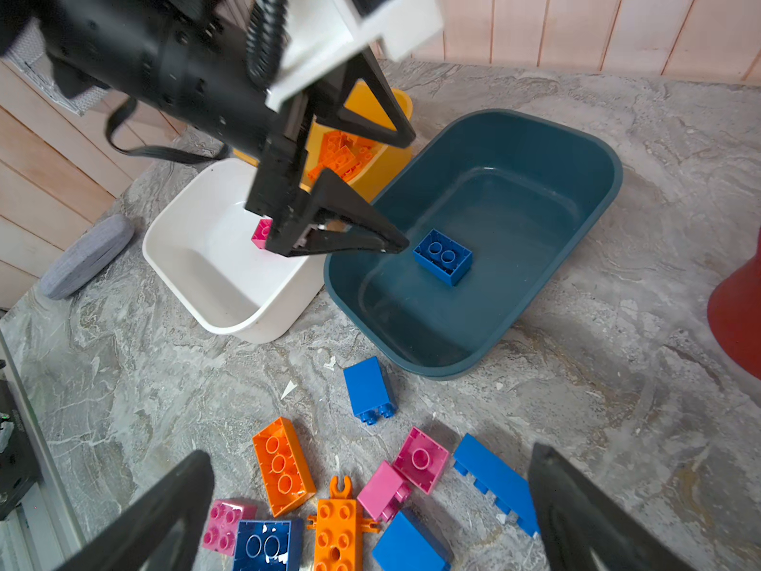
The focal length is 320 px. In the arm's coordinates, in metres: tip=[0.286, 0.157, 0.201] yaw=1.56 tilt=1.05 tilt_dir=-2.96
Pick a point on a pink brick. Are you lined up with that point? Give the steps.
Pink brick: at (386, 491)
Spot straight below the gripper: (434, 483)
Offset right in the image ≈ -0.034 m
Offset up in the image ≈ -0.003 m
Image right, in the arm's axes = (cos(yaw), sin(yaw)) = (cos(1.56), sin(1.56)) = (0.011, 1.000)
Image up, in the arm's axes = (-sin(yaw), cos(yaw)) = (-1.000, 0.011)
Move = offset right × image right + offset up × image up = -0.034 × (0.011, 1.000) + (-0.003) × (-1.000, 0.011) = (0.003, -0.034) m
Goal = tip + move = (0.286, 0.157) + (0.003, -0.034) = (0.289, 0.123) m
Distance to move = √(0.003² + (-0.034)²) = 0.034 m
Lined up (within 0.02 m)? 0.034 ≥ 0.02, so no
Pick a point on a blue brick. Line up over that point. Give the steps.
Blue brick: at (498, 479)
Spot straight below the gripper: (434, 483)
Offset right in the image ≈ 0.044 m
Offset up in the image ≈ 0.001 m
Image right, in the arm's axes = (cos(yaw), sin(yaw)) = (cos(1.56), sin(1.56)) = (0.011, 1.000)
Image up, in the arm's axes = (-sin(yaw), cos(yaw)) = (-1.000, 0.011)
Move = offset right × image right + offset up × image up = 0.044 × (0.011, 1.000) + 0.001 × (-1.000, 0.011) = (-0.001, 0.044) m
Goal = tip + move = (0.286, 0.157) + (-0.001, 0.044) = (0.285, 0.201) m
Distance to move = √((-0.001)² + 0.044²) = 0.044 m
Lined up before moving (within 0.02 m)? 0.044 ≥ 0.02, so no
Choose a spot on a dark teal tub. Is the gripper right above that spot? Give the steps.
Dark teal tub: at (511, 183)
Spot straight below the gripper: (434, 483)
Offset right in the image ≈ 0.111 m
Offset up in the image ≈ 0.260 m
Image right, in the arm's axes = (cos(yaw), sin(yaw)) = (cos(1.56), sin(1.56)) = (0.011, 1.000)
Image up, in the arm's axes = (-sin(yaw), cos(yaw)) = (-1.000, 0.011)
Move = offset right × image right + offset up × image up = 0.111 × (0.011, 1.000) + 0.260 × (-1.000, 0.011) = (-0.259, 0.114) m
Goal = tip + move = (0.286, 0.157) + (-0.259, 0.114) = (0.027, 0.271) m
Distance to move = √((-0.259)² + 0.114²) = 0.283 m
Lined up (within 0.02 m)? 0.283 ≥ 0.02, so no
